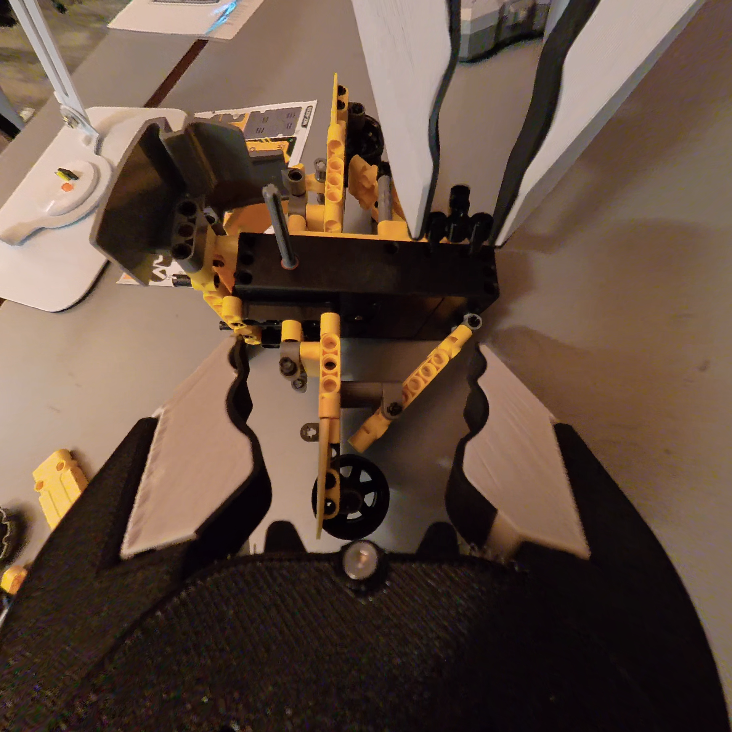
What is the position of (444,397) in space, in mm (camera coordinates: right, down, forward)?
(43, 17, 169)

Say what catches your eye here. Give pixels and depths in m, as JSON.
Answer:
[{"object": "sticker sheet", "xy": [277, 122], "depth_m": 0.271}, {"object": "dark grey scoop", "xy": [158, 198], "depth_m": 0.097}, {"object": "grey box", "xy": [499, 28], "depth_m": 0.229}]

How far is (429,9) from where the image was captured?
67 mm

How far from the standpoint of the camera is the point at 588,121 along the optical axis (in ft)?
0.25

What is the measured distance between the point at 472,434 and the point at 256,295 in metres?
0.09

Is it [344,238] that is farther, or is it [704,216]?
[704,216]

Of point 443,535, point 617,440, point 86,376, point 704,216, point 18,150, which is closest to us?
point 443,535

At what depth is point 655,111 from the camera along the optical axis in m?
0.20

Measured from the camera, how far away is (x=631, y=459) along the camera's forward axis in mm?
143

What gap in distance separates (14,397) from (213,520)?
28.7cm

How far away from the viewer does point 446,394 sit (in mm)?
169

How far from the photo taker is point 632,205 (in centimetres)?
18.2

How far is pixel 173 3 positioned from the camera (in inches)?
15.00

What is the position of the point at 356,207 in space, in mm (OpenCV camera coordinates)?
(-7, -115, 223)

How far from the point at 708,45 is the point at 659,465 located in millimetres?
286

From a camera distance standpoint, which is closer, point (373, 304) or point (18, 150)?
point (373, 304)

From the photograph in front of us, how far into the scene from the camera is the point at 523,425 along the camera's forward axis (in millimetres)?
84

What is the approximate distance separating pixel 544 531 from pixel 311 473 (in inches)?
5.12
